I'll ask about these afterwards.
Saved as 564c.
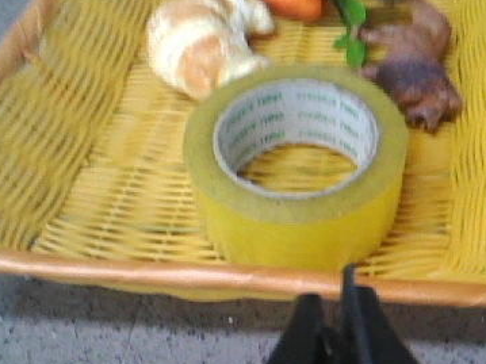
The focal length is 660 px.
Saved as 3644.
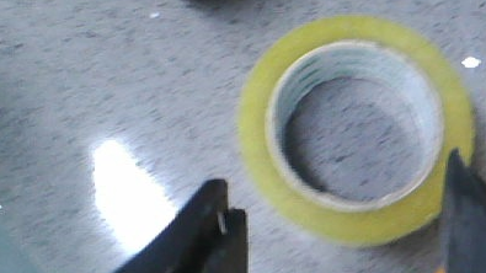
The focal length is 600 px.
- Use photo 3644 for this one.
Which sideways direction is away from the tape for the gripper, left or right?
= left
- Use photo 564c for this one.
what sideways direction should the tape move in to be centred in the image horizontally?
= left
